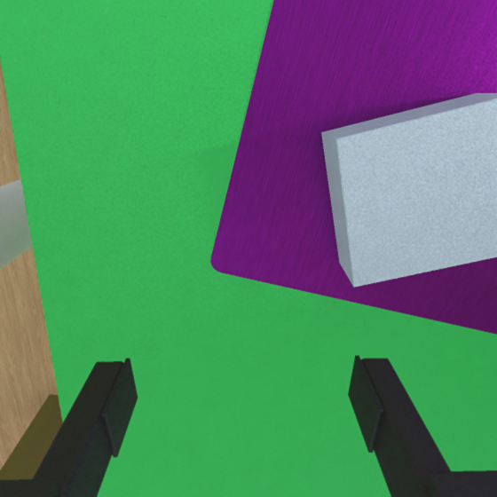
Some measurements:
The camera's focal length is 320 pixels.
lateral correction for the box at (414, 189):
right
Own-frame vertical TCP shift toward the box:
up
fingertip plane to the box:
13.6 cm
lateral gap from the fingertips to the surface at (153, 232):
left 7.9 cm
